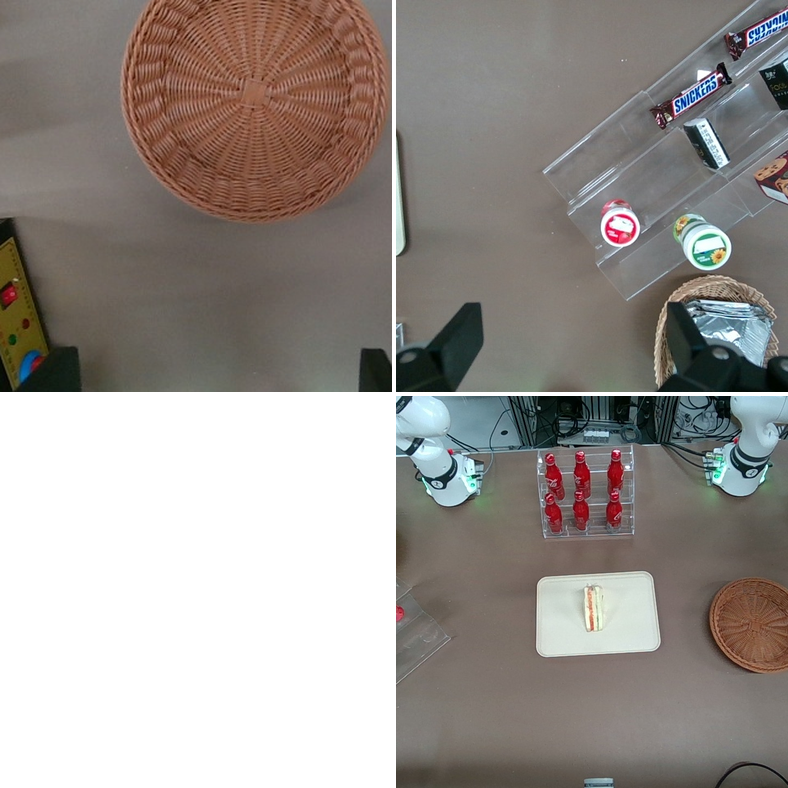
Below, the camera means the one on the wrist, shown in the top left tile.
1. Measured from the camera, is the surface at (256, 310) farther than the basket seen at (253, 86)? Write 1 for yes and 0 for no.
1
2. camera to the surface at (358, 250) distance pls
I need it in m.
0.615 meters
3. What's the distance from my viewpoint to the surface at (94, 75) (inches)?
23.5 inches
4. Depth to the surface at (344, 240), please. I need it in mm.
613 millimeters
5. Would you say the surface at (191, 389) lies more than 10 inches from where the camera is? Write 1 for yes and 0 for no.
1
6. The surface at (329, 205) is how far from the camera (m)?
0.600 meters
